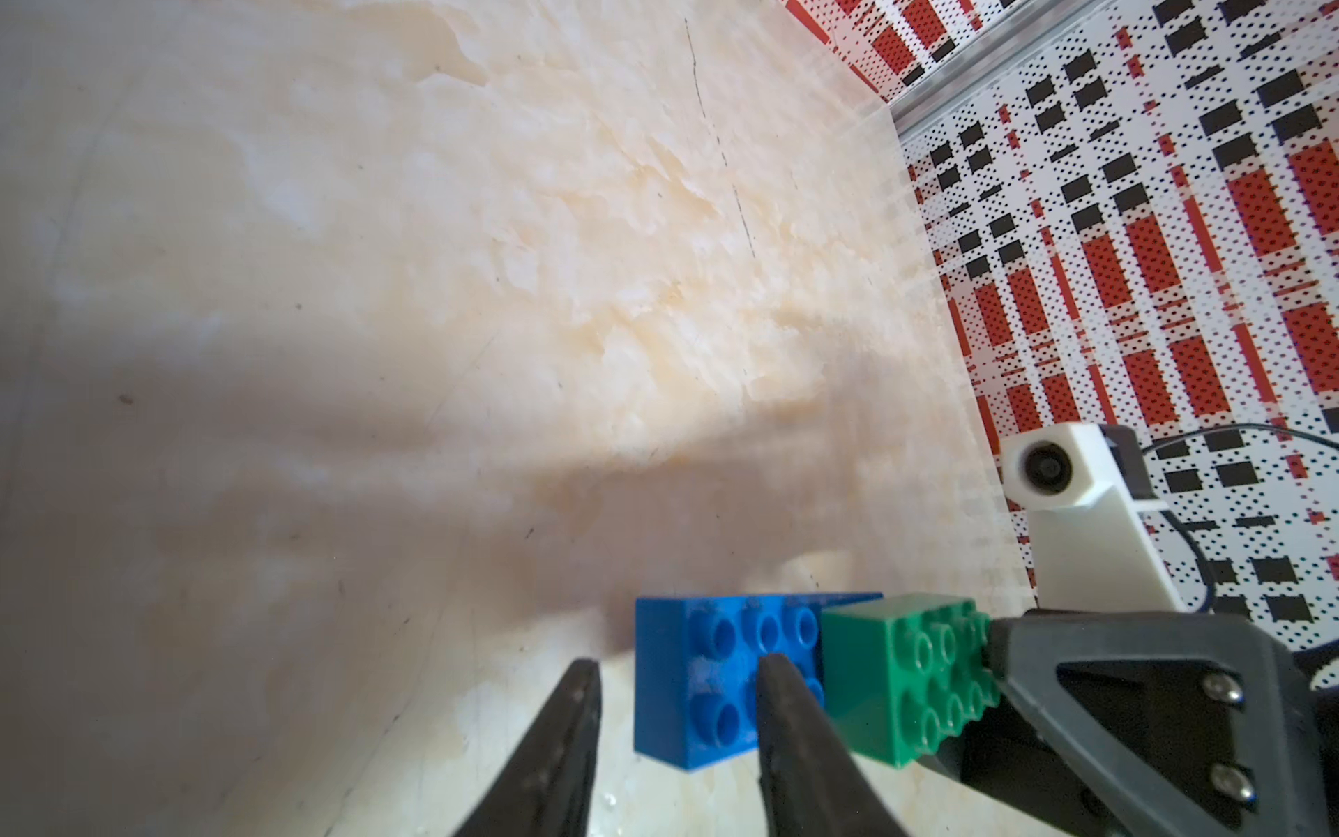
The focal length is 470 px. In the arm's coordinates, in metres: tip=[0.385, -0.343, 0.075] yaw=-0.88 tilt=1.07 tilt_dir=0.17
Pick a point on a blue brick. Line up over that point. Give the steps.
Blue brick: at (696, 676)
Going straight down, the gripper lands at: (633, 674)
Gap right in the picture ≈ 0.008 m
Gap up in the picture ≈ 0.000 m
Picture right, in the arm's axes = (cos(yaw), sin(yaw)) = (cos(-0.88), sin(-0.88)) = (0.637, -0.771)
Picture up, in the arm's axes = (-sin(yaw), cos(yaw)) = (0.771, 0.637)
Move = gap right × picture right + gap up × picture up = 0.008 × (0.637, -0.771) + 0.000 × (0.771, 0.637) = (0.005, -0.006) m
New position = tip + move = (0.385, -0.343) + (0.005, -0.006) = (0.390, -0.349) m
Length of the move = √(0.005² + (-0.006)²) = 0.008 m
Lined up to begin with (within 0.02 m)? 0.008 < 0.02, so yes
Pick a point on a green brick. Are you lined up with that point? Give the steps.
Green brick: at (892, 676)
Going straight down, the gripper lands at: (633, 674)
Gap right in the picture ≈ 0.053 m
Gap up in the picture ≈ -0.001 m
Picture right, in the arm's axes = (cos(yaw), sin(yaw)) = (cos(-0.88), sin(-0.88)) = (0.637, -0.771)
Picture up, in the arm's axes = (-sin(yaw), cos(yaw)) = (0.771, 0.637)
Move = gap right × picture right + gap up × picture up = 0.053 × (0.637, -0.771) + (-0.001) × (0.771, 0.637) = (0.033, -0.041) m
New position = tip + move = (0.385, -0.343) + (0.033, -0.041) = (0.418, -0.384) m
Length of the move = √(0.033² + (-0.041)²) = 0.053 m
Lined up (within 0.02 m)? 0.053 ≥ 0.02, so no
